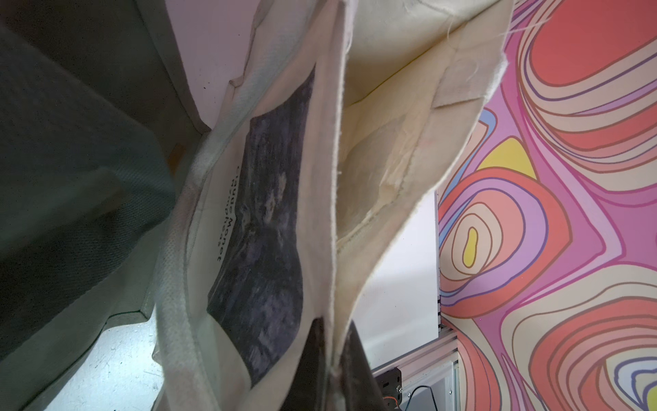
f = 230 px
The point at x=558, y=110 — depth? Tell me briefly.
Somewhere near 42.7cm.
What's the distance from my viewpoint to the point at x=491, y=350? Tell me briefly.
About 53.1cm.
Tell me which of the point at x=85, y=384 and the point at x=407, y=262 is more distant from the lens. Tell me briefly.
The point at x=407, y=262 is the farther one.
